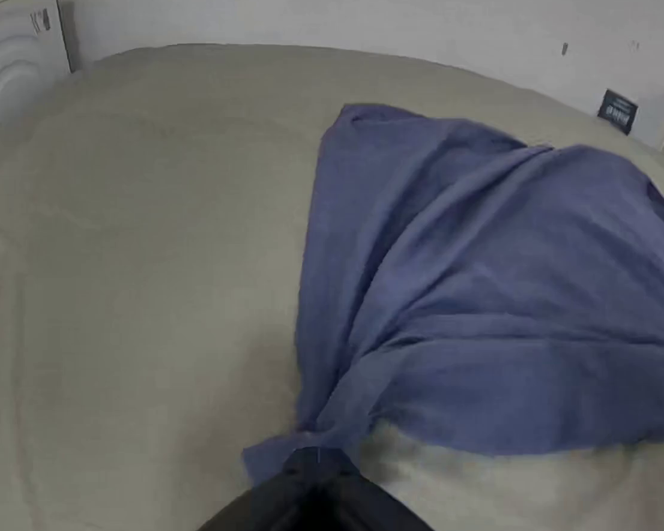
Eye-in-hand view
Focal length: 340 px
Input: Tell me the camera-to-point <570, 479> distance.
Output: Roughly 14.3 centimeters
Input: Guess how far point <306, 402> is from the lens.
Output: Roughly 16.3 centimeters
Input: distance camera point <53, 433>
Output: Roughly 13.3 centimeters
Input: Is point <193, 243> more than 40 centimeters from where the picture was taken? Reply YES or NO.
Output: NO
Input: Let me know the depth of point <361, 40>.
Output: Roughly 88.4 centimeters
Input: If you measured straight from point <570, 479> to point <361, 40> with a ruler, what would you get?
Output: Roughly 109.0 centimeters
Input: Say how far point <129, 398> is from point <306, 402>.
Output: Roughly 10.0 centimeters
